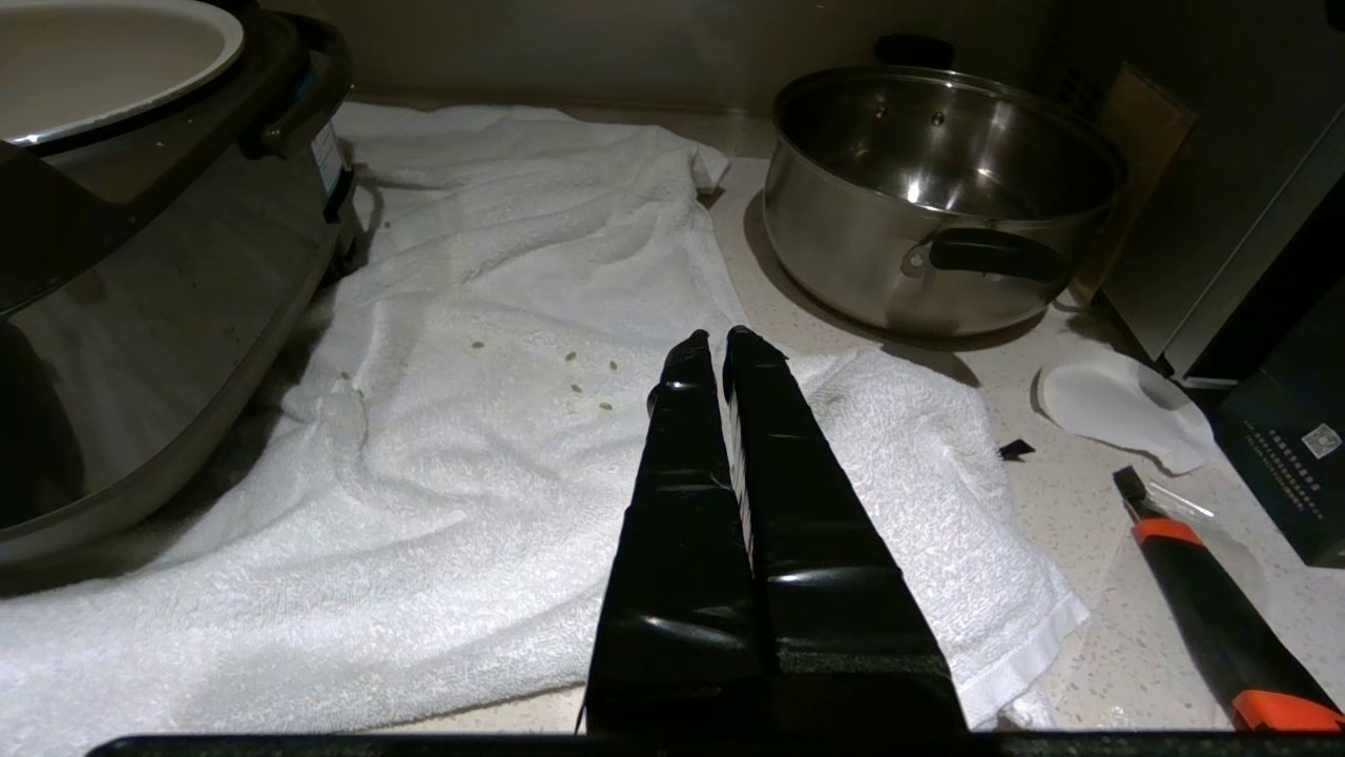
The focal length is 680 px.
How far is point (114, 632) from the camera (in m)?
0.293
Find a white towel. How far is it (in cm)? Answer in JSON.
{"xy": [361, 597], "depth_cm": 31.4}
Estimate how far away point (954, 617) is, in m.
0.266
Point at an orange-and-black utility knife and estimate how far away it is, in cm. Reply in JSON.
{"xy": [1273, 697], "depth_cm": 28.9}
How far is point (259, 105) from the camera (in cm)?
33.6
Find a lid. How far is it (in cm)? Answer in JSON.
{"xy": [105, 59], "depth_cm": 41.9}
